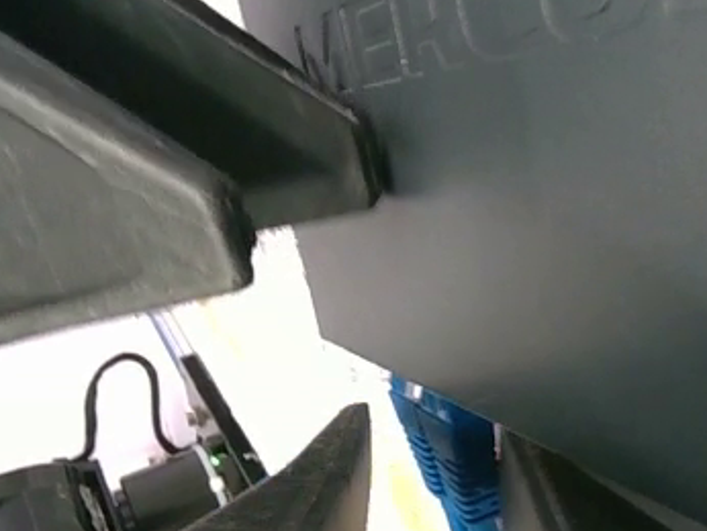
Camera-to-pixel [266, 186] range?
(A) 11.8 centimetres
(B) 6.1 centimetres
A
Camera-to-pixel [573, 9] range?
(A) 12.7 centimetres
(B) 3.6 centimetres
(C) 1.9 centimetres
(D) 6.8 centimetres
D
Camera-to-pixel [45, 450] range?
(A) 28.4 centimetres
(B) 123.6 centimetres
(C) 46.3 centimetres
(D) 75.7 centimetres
D
